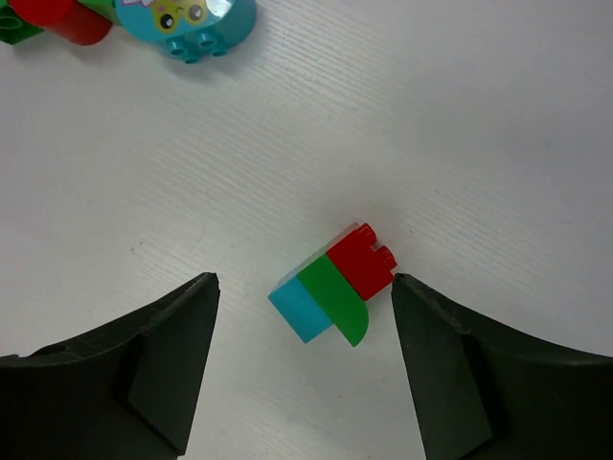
**Question:** If the arm must stay on the far side of the green lego at pixel (x=15, y=31) from the teal-blue lego at pixel (x=290, y=297), which side of the green lego at pixel (x=15, y=31) should it be on, left or right?
**Answer:** Left.

**Question:** If the gripper drifted off the teal-blue lego at pixel (x=290, y=297) and ended up over the green lego at pixel (x=15, y=31), which way did it drift, right or left?
**Answer:** Left.

**Question:** In standard image coordinates, where y grows downward, which of the green lego at pixel (x=15, y=31) or the red lego at pixel (x=367, y=265) has the smaller y value?
**Answer:** The green lego.

